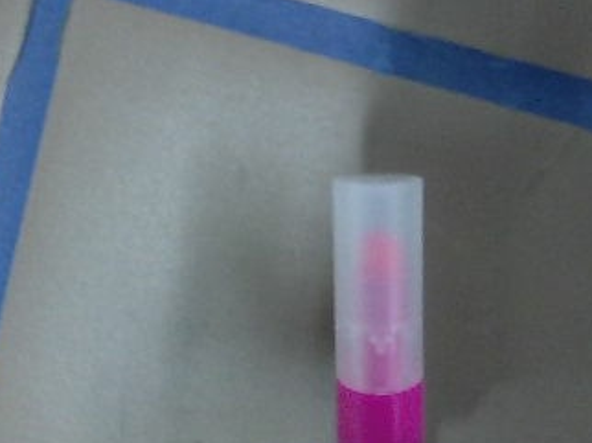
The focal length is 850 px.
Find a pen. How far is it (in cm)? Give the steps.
Pixel: (375, 206)
Edge pixels: (338, 409), (421, 408)
Size in the image = √((421 - 338)² + (409 - 408)²) = 83 px
Real size ≈ 1.5 cm
Distance = focal length × real size / size in the image = 850 × 1.5 / 83 = 15.4 cm
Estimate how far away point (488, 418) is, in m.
0.192
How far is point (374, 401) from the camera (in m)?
0.151
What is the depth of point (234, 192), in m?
0.187
